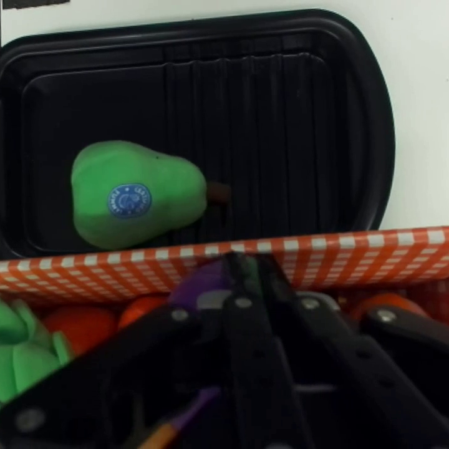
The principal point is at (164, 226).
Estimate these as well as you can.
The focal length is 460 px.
Determine the 3D coordinates of the green pear toy in the camera frame, defined as x right, y forward, z up, and express them in cm.
-1.4, 24.1, 1.9
